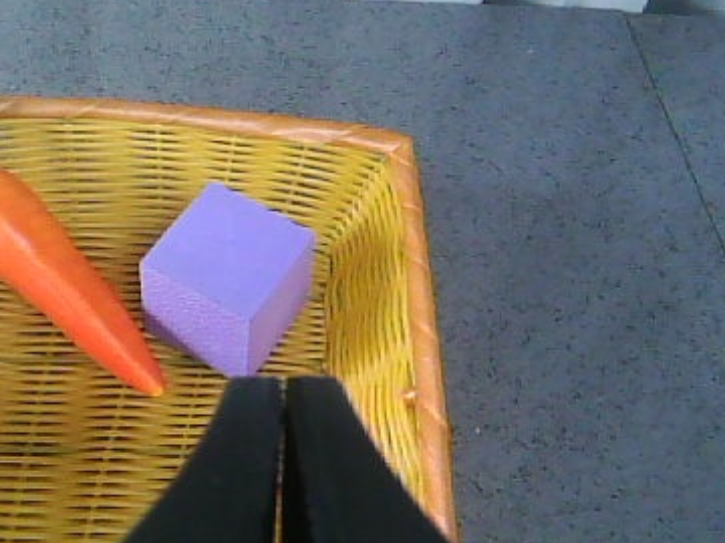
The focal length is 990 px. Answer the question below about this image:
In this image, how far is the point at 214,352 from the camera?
470mm

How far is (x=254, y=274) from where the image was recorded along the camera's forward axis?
17.58 inches

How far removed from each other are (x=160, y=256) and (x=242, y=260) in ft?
0.123

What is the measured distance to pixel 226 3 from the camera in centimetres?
66.3

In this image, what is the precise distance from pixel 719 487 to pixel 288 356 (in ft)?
0.713

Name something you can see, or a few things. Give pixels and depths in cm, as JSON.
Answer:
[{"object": "yellow basket", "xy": [417, 274], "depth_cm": 46.8}]

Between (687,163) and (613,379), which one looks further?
(687,163)

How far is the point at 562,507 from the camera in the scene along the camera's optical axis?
0.486 meters

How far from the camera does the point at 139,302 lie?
50.1cm

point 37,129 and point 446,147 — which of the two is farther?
point 446,147

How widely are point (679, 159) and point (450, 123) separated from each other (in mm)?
145

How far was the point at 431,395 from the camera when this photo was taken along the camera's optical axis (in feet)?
1.404

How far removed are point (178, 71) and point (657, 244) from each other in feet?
1.014

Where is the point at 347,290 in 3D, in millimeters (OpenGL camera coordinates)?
(-8, -10, -509)

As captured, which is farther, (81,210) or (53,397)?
(81,210)

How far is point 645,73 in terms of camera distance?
2.253 feet

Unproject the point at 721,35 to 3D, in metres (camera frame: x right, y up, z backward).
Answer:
(0.255, 0.169, -0.724)

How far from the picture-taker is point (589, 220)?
598mm
